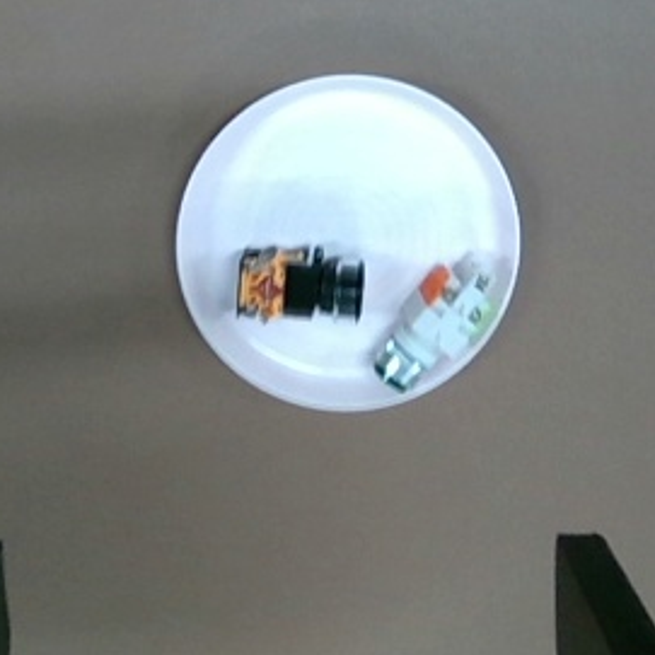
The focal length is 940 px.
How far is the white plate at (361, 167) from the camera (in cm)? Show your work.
True span ≈ 18.4 cm
Opposite edges: (177, 242), (518, 242)
Apparent span = 518 − 177 = 341 px
Depth = focal length × true span ÷ apparent span = 940 × 18.4 ÷ 341 = 50.7 cm
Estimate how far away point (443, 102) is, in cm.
49.1
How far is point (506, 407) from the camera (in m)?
0.542
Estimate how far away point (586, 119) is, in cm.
51.1
